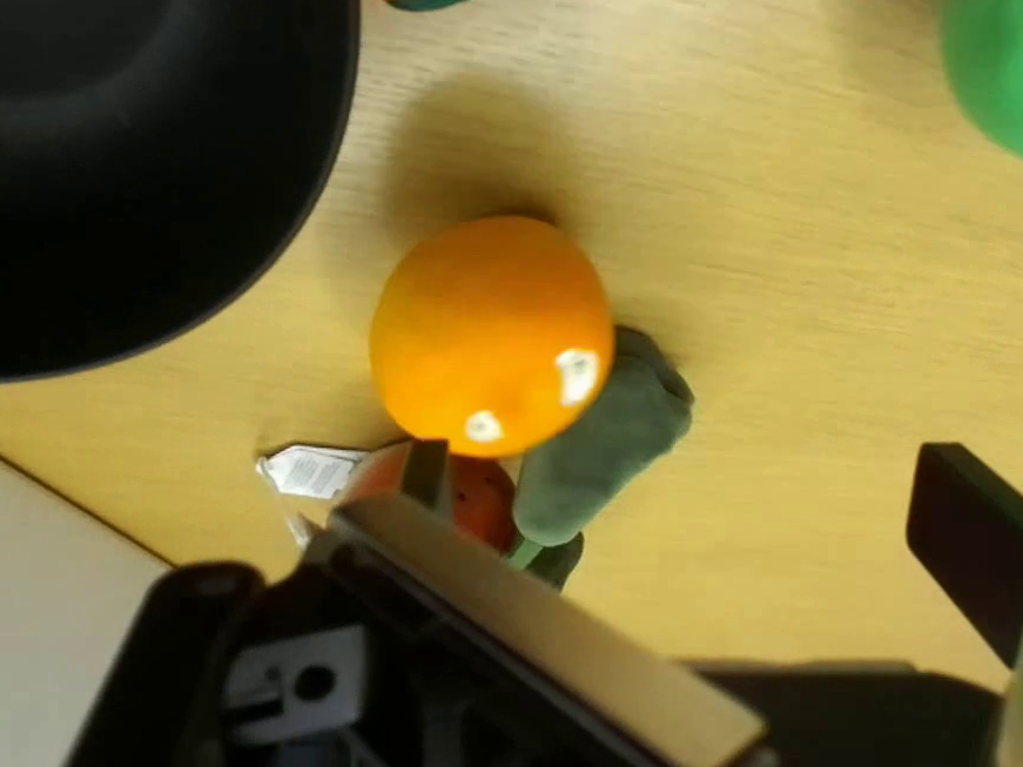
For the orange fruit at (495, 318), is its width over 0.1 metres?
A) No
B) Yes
A
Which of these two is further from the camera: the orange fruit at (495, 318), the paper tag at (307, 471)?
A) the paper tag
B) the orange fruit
A
